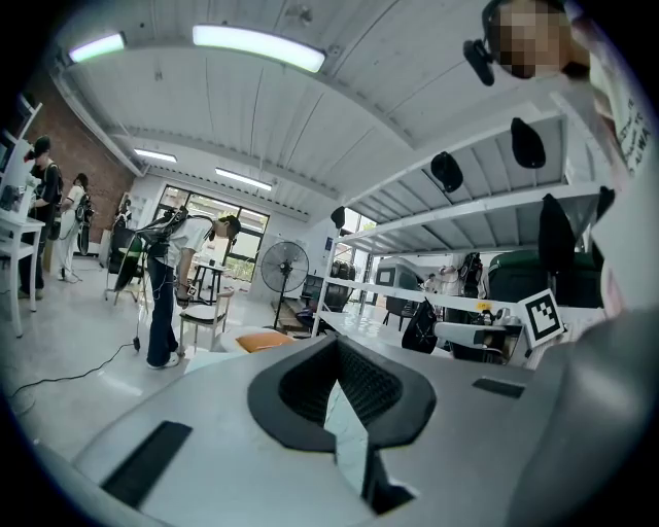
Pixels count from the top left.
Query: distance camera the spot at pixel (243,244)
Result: about 14 feet
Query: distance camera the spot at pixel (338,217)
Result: about 5 feet
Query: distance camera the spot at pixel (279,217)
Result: about 15 feet
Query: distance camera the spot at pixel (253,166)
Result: about 8 feet
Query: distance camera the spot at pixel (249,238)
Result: about 14 feet
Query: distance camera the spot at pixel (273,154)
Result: about 8 feet
